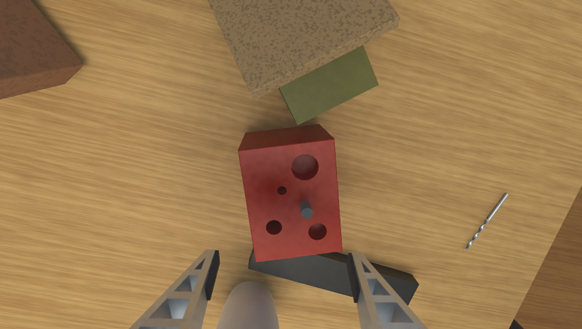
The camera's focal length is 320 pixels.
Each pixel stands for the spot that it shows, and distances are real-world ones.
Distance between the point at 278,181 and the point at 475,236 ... 19 centimeters
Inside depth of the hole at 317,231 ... 1 centimeter
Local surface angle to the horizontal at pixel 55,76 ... 90 degrees
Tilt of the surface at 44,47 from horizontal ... 72 degrees
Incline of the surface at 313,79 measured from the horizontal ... 0 degrees
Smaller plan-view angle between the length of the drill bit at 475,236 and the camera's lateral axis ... 62 degrees
